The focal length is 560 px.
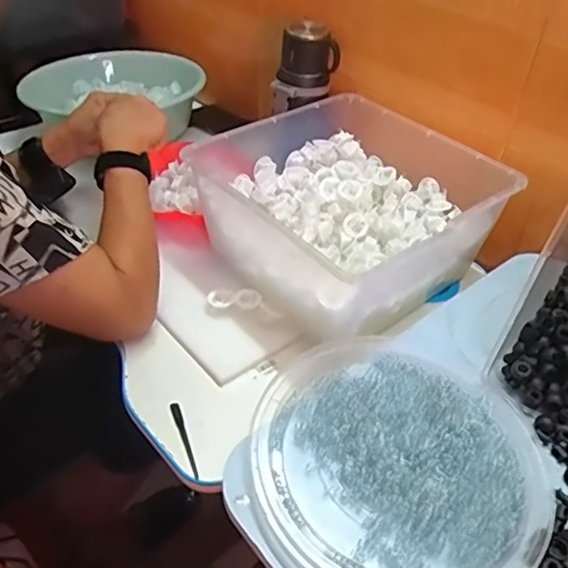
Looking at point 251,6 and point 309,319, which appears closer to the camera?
point 309,319

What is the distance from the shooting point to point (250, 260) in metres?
0.681

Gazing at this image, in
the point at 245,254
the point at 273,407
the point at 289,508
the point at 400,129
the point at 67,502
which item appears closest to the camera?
the point at 289,508

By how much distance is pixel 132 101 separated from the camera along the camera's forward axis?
694mm

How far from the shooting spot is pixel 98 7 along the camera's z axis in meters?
1.108

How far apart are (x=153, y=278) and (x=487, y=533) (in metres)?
0.429

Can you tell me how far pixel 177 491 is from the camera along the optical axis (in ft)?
3.927

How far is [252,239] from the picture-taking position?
66.5 centimetres

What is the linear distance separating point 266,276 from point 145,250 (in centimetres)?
14.2

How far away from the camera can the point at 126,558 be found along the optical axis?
3.479 feet

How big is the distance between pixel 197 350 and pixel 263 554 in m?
0.310

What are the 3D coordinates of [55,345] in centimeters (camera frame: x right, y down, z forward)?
(-36.4, 9.8, 89.6)

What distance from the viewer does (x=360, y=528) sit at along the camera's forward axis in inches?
16.54

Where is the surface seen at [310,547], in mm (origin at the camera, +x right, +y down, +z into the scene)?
(19, 190, 407)

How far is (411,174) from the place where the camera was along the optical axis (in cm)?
77.6

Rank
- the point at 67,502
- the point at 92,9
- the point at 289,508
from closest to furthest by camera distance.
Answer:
the point at 289,508
the point at 67,502
the point at 92,9

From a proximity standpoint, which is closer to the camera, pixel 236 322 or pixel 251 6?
pixel 236 322

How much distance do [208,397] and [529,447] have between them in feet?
1.021

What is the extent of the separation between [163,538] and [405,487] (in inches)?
31.32

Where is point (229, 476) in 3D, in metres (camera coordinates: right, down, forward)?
(-0.043, 0.153, 0.450)

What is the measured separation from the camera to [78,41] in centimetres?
115.6

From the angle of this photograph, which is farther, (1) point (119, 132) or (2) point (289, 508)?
(1) point (119, 132)

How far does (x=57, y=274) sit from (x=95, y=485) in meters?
0.536
